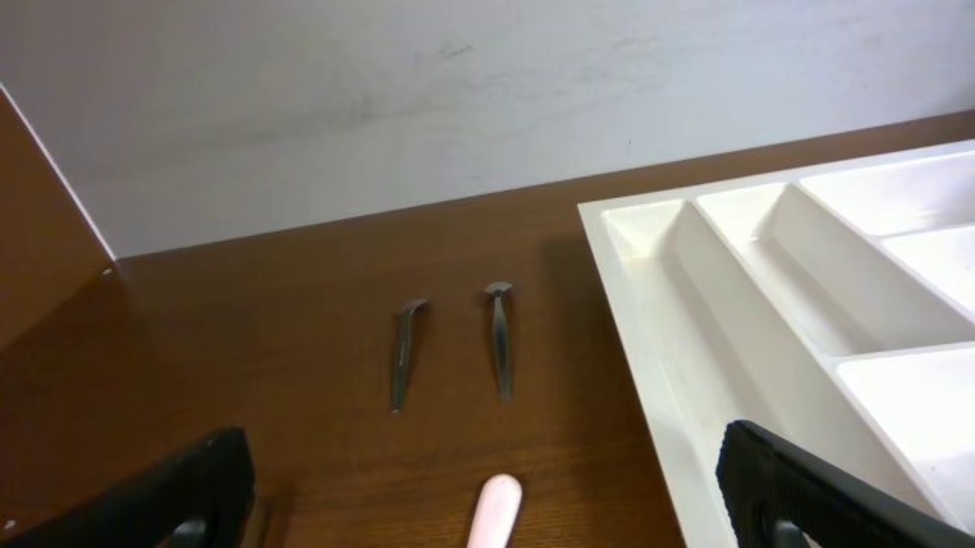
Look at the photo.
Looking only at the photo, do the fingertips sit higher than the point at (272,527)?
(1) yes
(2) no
(1)
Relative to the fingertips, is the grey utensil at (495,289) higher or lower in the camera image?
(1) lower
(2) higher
(2)
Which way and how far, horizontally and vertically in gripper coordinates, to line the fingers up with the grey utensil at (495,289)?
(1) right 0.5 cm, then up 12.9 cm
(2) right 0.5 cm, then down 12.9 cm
(2)
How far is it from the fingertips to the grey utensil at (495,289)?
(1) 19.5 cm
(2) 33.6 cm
(2)
